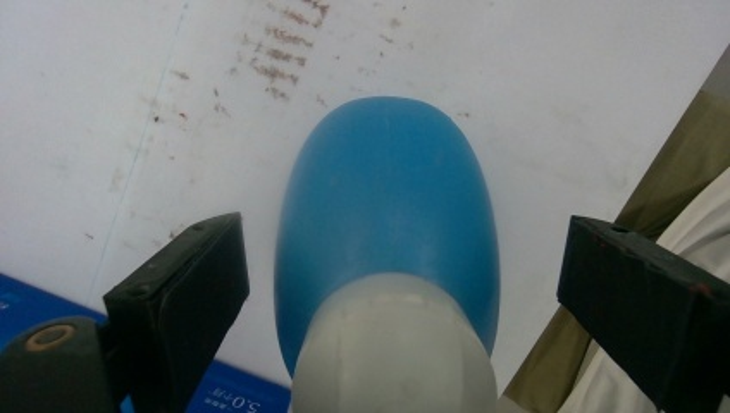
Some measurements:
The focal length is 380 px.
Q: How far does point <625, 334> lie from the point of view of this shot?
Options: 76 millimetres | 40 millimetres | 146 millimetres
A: 76 millimetres
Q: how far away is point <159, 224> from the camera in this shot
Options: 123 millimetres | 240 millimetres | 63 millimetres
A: 240 millimetres
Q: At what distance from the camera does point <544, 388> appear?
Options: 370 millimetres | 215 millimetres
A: 370 millimetres
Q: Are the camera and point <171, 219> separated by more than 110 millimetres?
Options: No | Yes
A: Yes
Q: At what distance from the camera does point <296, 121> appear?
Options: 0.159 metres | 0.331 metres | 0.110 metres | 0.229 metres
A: 0.229 metres
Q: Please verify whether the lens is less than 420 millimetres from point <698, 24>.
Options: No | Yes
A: Yes
